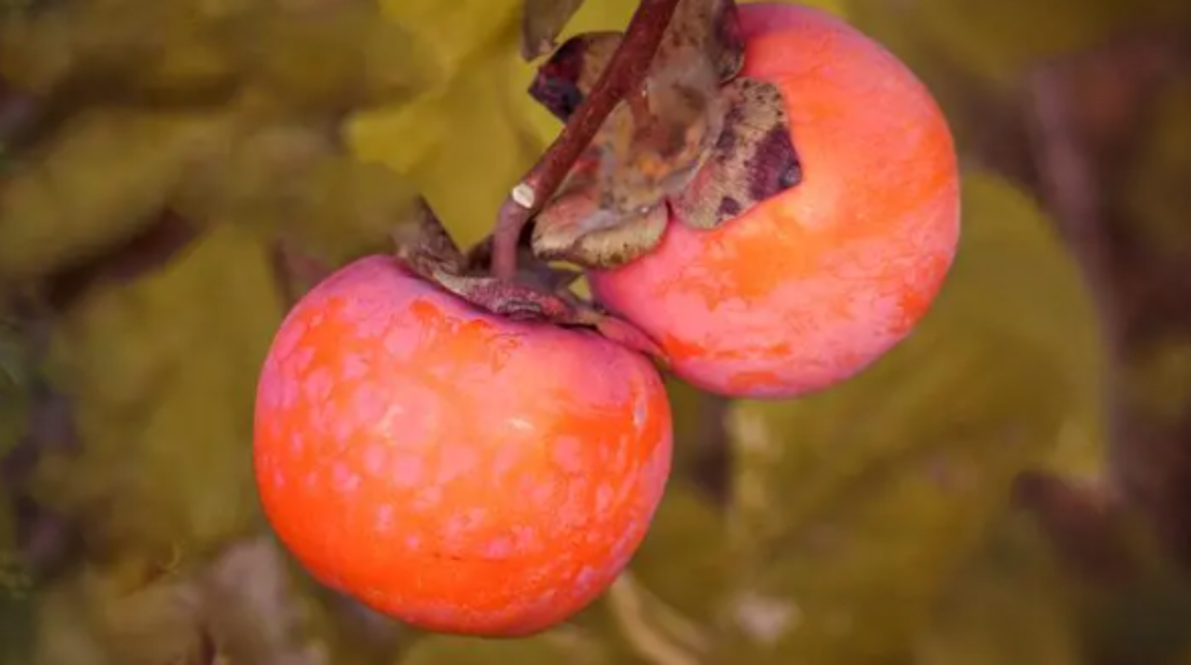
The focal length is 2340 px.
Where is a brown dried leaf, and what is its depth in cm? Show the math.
Location: (743, 158)
Opposite edges: (704, 227), (779, 91)
Size in the image = sqrt((779 - 704)^2 + (227 - 91)^2) = 155 px
Physical size: about 2.6 cm
Distance from the camera = focal length * physical size / size in the image = 2340 * 2.6 / 155 = 39.3 cm
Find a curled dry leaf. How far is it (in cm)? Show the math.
Location: (514, 294)
Opposite edges: (395, 235), (660, 348)
Size in the image = sqrt((660 - 395)^2 + (348 - 235)^2) = 288 px
Physical size: about 5.0 cm
Distance from the camera = focal length * physical size / size in the image = 2340 * 5.0 / 288 = 40.6 cm
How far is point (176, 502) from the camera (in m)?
0.513
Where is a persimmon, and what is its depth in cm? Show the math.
Location: (453, 451)
Opposite edges: (259, 383), (648, 524)
Size in the image = sqrt((648 - 259)^2 + (524 - 383)^2) = 414 px
Physical size: about 6.9 cm
Distance from the camera = focal length * physical size / size in the image = 2340 * 6.9 / 414 = 39.0 cm
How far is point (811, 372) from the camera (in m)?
0.416
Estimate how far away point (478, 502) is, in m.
0.387
